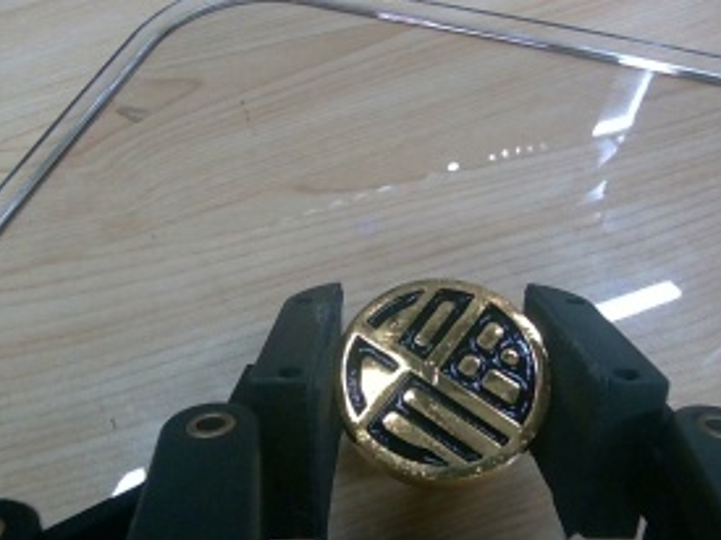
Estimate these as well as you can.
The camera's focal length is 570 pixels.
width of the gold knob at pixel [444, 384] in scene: 3.1 centimetres
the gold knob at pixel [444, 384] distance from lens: 8.7 centimetres
